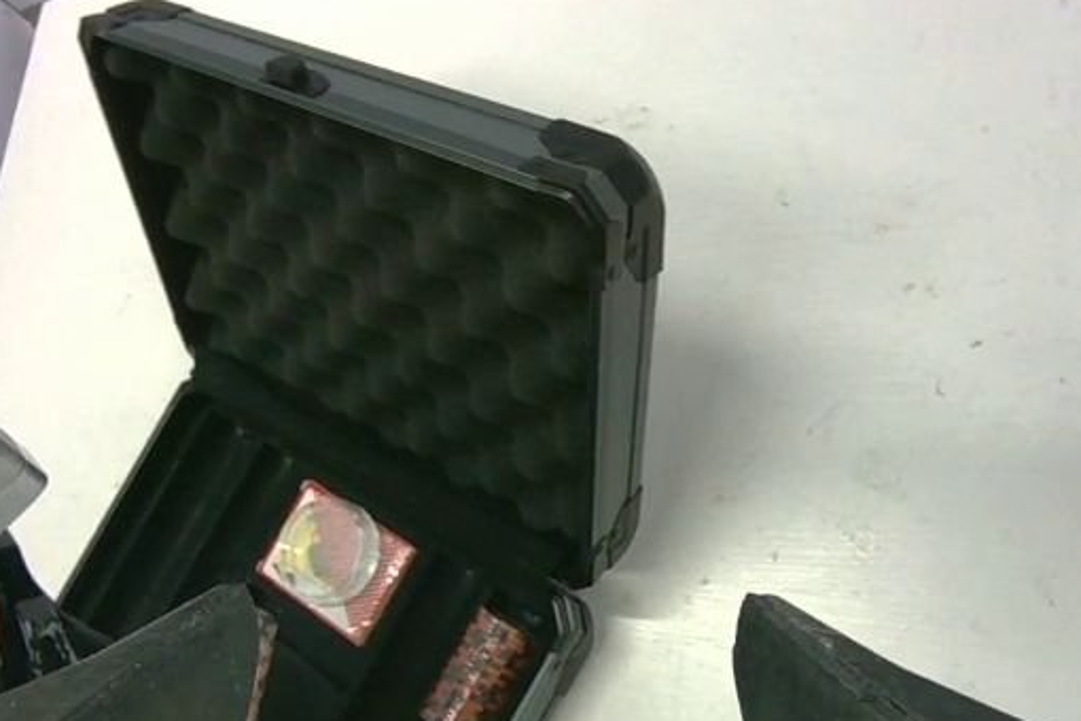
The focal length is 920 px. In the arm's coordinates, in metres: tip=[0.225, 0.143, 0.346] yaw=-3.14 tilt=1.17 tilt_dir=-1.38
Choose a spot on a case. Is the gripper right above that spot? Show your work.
Case: at (401, 230)
Spot straight below the gripper: (780, 691)
Offset right in the image ≈ -0.129 m
Offset up in the image ≈ 0.196 m
Image right, in the arm's axes = (cos(yaw), sin(yaw)) = (cos(-3.14), sin(-3.14)) = (-1.000, -0.002)
Image up, in the arm's axes = (-sin(yaw), cos(yaw)) = (0.002, -1.000)
Move = offset right * image right + offset up * image up = -0.129 * (-1.000, -0.002) + 0.196 * (0.002, -1.000) = (0.129, -0.196) m
New position = tip + move = (0.225, 0.143) + (0.129, -0.196) = (0.354, -0.053) m
Distance to move = sqrt(0.129^2 + (-0.196)^2) = 0.235 m
Lined up (within 0.02 m)? 0.235 >= 0.02, so no
